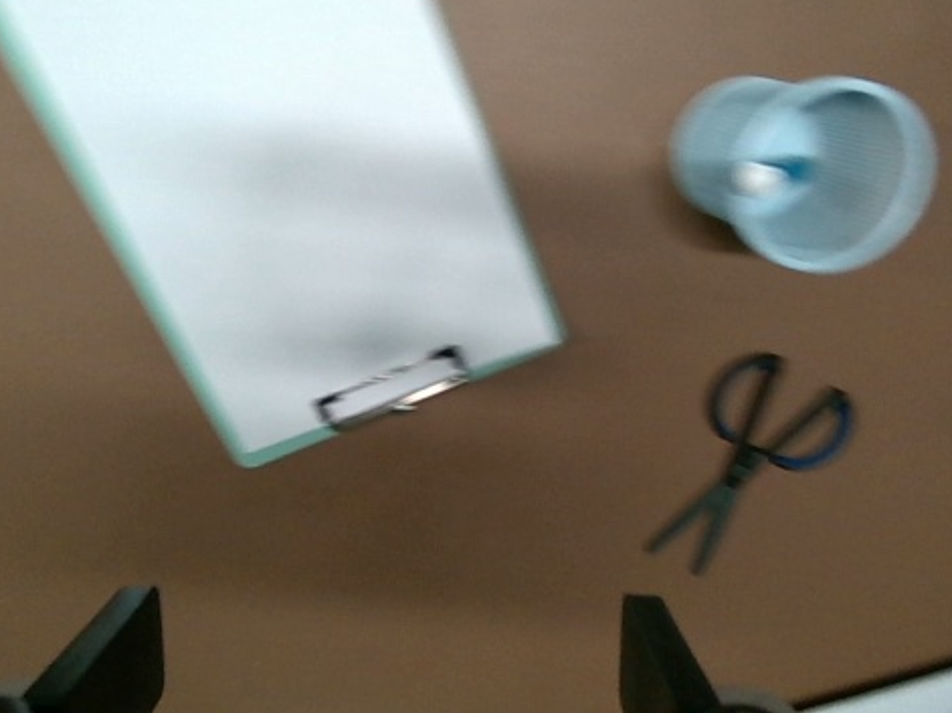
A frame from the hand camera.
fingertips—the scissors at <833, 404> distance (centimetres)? Roughly 42.8 cm
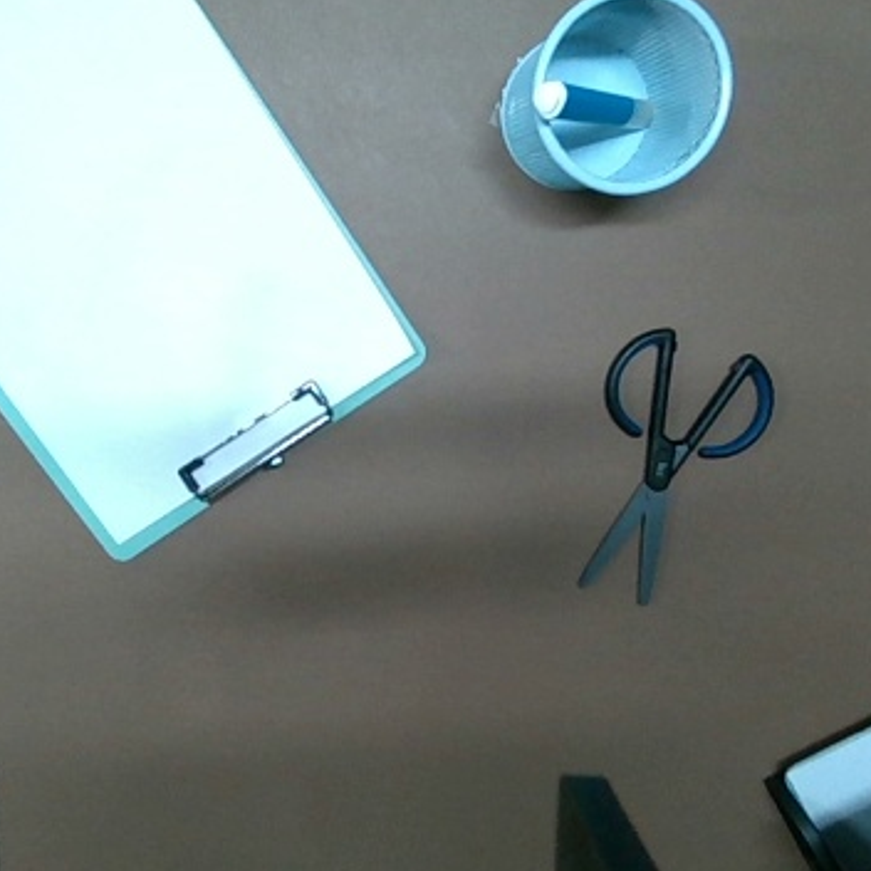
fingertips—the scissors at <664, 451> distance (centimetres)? Roughly 44.1 cm
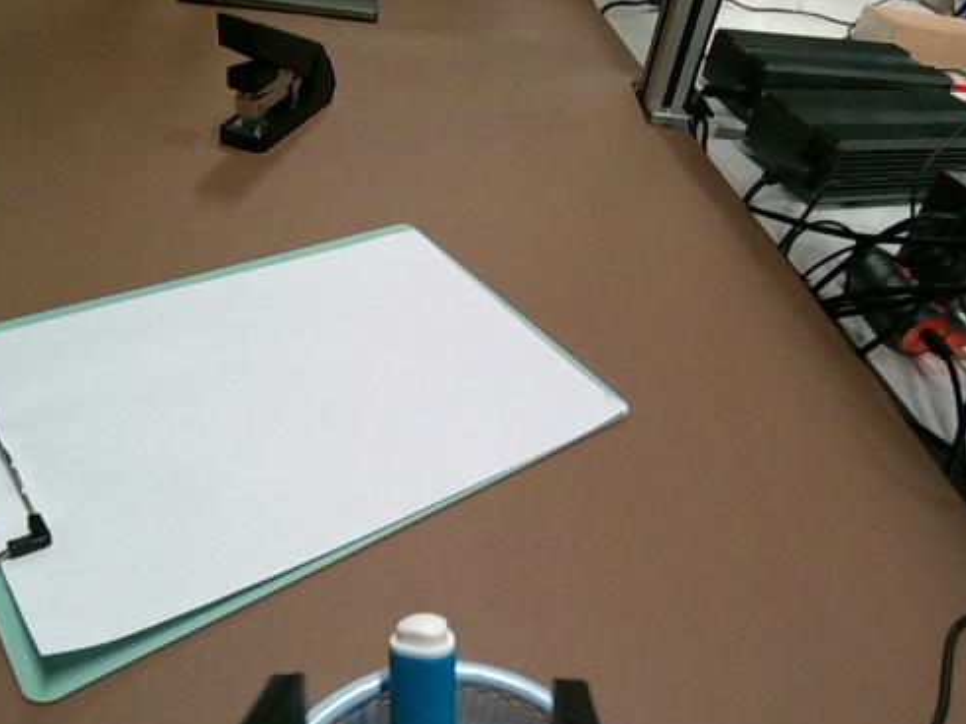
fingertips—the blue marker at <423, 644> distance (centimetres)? Roughly 1.6 cm
